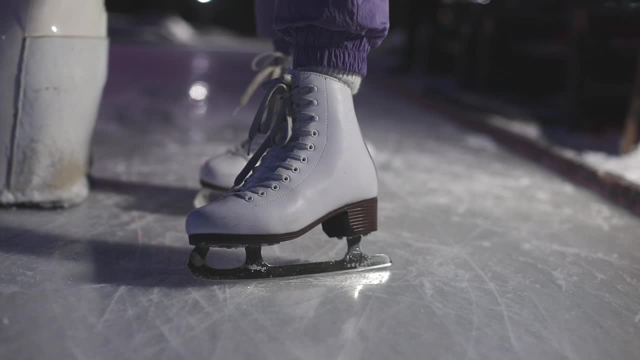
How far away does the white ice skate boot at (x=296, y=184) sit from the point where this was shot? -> 858 mm.
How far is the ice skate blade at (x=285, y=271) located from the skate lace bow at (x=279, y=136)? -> 177 mm.
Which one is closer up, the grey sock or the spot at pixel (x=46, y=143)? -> The grey sock.
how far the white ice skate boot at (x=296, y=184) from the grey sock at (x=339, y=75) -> 154 mm.
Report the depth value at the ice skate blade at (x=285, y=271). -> 873 mm.
